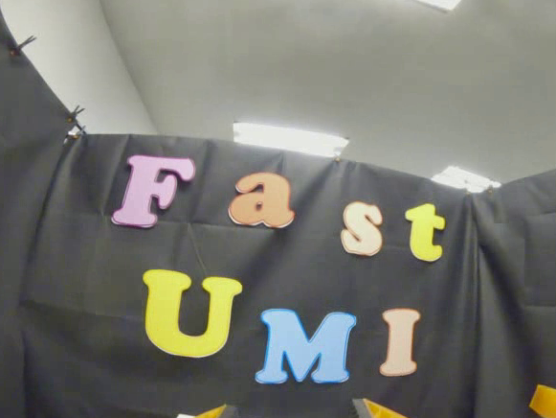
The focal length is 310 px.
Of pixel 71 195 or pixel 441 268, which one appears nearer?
pixel 71 195

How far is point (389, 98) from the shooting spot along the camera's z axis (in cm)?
244.8

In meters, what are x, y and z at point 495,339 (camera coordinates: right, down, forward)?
(0.932, 0.580, 0.940)

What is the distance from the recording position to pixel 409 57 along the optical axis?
1.933 metres

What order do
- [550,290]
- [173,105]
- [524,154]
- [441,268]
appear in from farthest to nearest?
[173,105], [524,154], [441,268], [550,290]

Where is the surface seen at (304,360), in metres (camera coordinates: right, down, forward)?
(0.097, 0.640, 1.007)

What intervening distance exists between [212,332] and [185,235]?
1.410ft

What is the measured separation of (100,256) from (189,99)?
2.496m

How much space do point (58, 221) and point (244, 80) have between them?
2212 mm

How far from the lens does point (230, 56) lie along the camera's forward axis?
2.352m

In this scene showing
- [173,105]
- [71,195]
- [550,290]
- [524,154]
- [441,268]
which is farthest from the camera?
[173,105]

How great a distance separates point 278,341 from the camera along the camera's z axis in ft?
3.359

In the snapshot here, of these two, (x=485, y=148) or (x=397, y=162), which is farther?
(x=397, y=162)

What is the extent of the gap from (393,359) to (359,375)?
16.9cm

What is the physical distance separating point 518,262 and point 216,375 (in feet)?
4.497

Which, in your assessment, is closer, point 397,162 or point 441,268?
point 441,268

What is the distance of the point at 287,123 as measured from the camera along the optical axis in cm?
315.4

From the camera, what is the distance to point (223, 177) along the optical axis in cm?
129.7

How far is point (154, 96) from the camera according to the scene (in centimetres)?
294.2

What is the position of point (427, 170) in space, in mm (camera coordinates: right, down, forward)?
(1707, -582, 3245)

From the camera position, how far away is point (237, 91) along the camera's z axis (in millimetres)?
2805

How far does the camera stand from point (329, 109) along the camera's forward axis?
2.808 meters

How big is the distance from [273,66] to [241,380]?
2592 millimetres
